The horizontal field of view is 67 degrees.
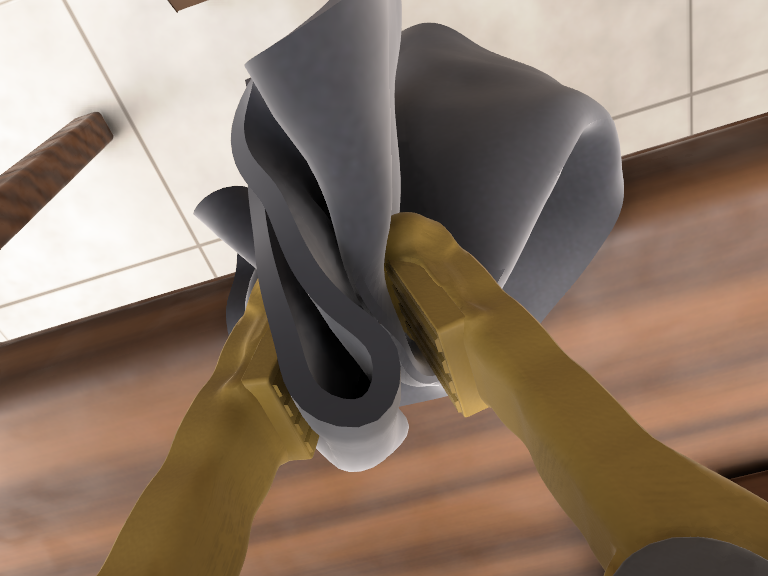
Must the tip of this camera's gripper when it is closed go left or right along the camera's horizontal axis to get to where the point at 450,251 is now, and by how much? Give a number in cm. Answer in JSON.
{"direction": "right", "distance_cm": 1.8}

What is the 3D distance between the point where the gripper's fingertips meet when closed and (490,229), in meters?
0.04

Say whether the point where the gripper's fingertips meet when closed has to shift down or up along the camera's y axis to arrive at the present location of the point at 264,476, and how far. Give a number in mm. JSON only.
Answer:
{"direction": "down", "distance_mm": 34}

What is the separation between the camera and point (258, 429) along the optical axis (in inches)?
3.99

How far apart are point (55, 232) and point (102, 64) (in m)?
0.33

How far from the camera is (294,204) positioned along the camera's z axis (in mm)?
105

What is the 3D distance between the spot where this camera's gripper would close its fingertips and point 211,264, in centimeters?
101.4

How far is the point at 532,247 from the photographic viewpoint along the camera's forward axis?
199 millimetres

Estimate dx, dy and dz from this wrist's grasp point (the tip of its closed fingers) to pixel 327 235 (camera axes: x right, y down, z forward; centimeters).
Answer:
(-0.6, -0.9, -2.4)

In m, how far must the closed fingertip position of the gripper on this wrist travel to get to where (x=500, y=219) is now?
0.04

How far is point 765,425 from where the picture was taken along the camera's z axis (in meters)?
0.26

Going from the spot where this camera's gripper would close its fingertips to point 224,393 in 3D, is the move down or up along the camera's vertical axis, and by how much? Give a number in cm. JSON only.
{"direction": "down", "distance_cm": 1.9}

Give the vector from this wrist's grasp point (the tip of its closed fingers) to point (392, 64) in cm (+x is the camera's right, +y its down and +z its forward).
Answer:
(0.7, -5.5, 1.0)

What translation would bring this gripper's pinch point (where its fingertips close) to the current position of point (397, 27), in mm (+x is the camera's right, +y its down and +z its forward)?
(9, -67, 17)

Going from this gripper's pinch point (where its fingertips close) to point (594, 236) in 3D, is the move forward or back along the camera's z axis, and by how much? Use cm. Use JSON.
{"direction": "forward", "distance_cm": 6.0}

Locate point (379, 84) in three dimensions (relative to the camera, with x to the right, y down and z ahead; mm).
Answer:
(-1, -34, 96)

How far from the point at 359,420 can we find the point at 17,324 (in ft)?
4.19

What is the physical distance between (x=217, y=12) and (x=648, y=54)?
26.80 inches

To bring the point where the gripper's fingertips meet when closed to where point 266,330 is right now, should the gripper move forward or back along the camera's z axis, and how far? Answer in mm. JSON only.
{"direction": "back", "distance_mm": 25}

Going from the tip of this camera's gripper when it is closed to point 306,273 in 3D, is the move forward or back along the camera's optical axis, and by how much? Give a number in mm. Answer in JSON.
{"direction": "back", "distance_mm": 38}
